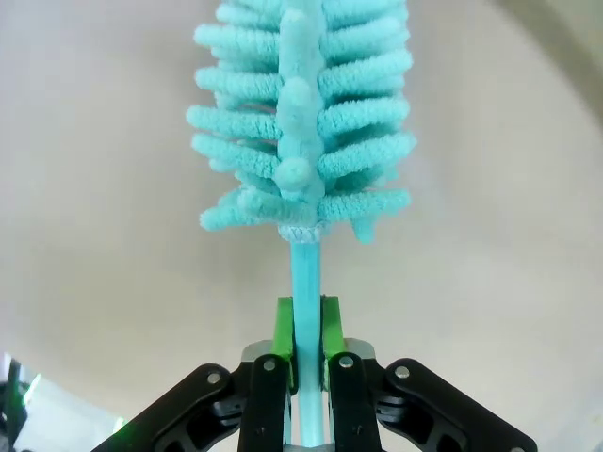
Report the depth value at the teal chenille duster seen at (301, 132). Use centimetres. Answer in JSON.
=> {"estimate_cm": 9.9}
Estimate, in the real 3D scene, the distance from the teal chenille duster seen at (301, 132) to the spot at (173, 146). Use centimetres. Answer in JSON.
=> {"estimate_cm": 11.3}
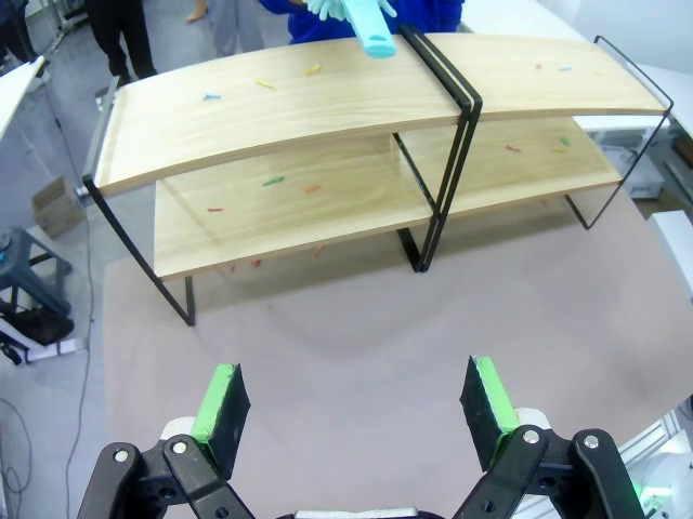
Report the depth value at the spot at (440, 285). Use centimetres. Answer in JSON.
=> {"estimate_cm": 67.2}
Estimate, in the real 3D scene, the distance from the shelves seen at (325, 103) to the spot at (458, 201). Use centimetres. Answer in JSON.
=> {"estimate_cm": 26.3}
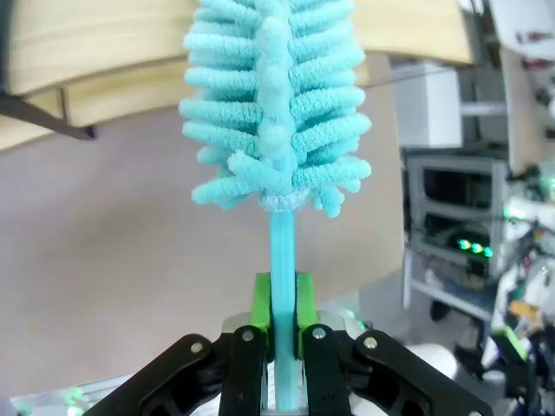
Report the depth value at the duster handle seen at (283, 252). Use centimetres. Answer in JSON.
=> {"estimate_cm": 12.0}
Estimate, in the real 3D scene, the distance from the spot at (165, 152) to the duster handle seen at (283, 252). Use centimetres. Answer in JSON.
=> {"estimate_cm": 41.5}
